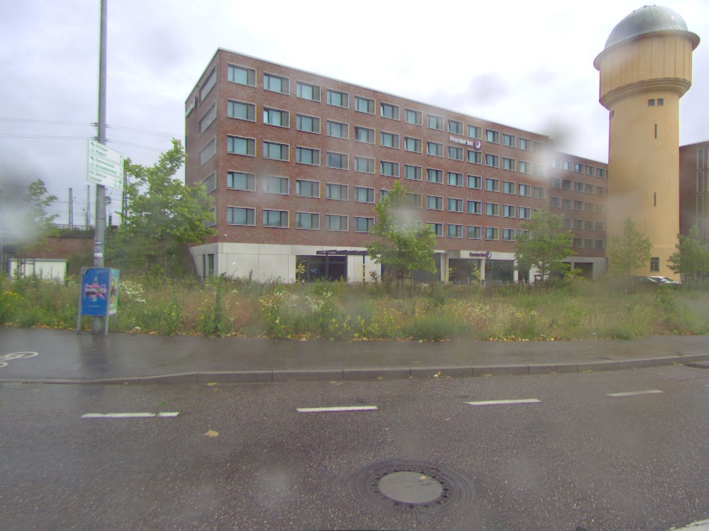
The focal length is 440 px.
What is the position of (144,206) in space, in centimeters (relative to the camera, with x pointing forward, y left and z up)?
(1673, 799, 216)

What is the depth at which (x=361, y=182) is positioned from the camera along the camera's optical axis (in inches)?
1796

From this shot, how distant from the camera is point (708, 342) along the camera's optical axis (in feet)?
32.3

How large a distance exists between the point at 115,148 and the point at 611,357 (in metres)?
10.1

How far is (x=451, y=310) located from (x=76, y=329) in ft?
26.6

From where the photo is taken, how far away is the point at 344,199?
44518 mm

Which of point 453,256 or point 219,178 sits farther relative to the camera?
point 453,256

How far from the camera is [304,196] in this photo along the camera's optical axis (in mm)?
42241

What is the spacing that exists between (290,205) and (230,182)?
5813 mm

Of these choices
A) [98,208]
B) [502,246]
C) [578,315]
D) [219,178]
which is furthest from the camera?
[502,246]

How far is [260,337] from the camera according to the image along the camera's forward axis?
8.67 meters

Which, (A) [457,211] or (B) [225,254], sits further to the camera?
(A) [457,211]

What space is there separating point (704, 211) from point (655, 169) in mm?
14106

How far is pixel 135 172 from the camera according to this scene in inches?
668

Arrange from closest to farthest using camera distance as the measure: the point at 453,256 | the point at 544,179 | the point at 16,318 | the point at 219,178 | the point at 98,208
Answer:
the point at 98,208, the point at 16,318, the point at 219,178, the point at 453,256, the point at 544,179

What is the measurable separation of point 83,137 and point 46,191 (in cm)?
1778

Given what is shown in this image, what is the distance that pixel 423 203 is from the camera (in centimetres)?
5010

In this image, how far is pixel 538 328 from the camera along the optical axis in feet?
32.9

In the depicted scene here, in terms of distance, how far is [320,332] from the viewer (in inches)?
338

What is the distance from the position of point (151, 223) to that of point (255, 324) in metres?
11.6

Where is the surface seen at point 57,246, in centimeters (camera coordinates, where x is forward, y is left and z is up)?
(4493, 3036, 185)

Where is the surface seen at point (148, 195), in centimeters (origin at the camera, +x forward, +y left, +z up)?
(1570, 737, 241)

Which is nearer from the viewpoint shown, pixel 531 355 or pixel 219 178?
pixel 531 355
